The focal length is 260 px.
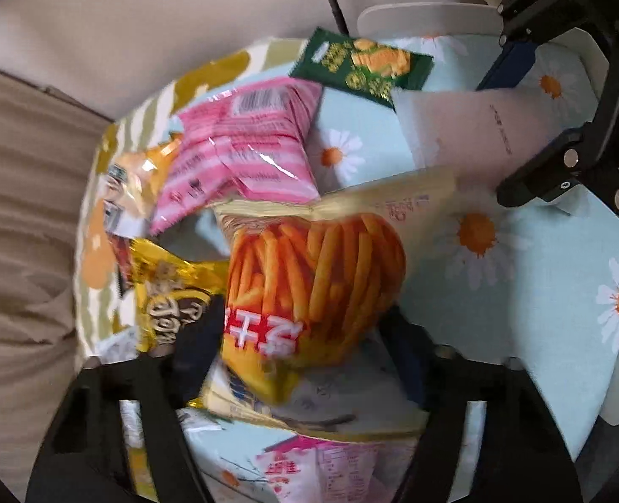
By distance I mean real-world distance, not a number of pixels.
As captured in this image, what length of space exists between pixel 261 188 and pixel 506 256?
12.3 cm

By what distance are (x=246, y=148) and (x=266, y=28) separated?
659mm

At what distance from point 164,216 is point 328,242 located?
0.100 metres

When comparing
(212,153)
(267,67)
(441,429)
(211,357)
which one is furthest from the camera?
(267,67)

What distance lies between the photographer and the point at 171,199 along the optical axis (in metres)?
0.125

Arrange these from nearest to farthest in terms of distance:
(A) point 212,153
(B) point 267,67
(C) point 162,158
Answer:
(A) point 212,153 < (C) point 162,158 < (B) point 267,67

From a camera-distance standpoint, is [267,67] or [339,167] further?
[267,67]

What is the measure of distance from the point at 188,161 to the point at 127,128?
765 millimetres

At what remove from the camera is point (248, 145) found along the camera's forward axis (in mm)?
104

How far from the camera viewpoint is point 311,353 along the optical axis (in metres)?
0.083

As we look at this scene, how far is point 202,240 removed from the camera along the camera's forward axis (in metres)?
0.179

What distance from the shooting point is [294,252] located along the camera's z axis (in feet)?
0.267

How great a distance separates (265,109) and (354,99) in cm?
6.6

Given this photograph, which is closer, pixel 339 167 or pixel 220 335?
pixel 220 335

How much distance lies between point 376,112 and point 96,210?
2.673 ft

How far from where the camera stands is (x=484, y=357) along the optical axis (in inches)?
4.04

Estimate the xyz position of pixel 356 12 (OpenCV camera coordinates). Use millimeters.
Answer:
(119, -561, 415)

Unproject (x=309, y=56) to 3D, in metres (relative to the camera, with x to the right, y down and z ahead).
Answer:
(0.001, -0.132, 0.142)

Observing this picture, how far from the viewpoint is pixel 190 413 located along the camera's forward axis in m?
0.177

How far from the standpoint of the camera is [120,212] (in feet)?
0.456

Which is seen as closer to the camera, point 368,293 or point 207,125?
point 368,293

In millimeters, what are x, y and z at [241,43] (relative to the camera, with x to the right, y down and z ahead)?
(-186, -575, 535)

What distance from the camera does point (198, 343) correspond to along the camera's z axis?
75mm
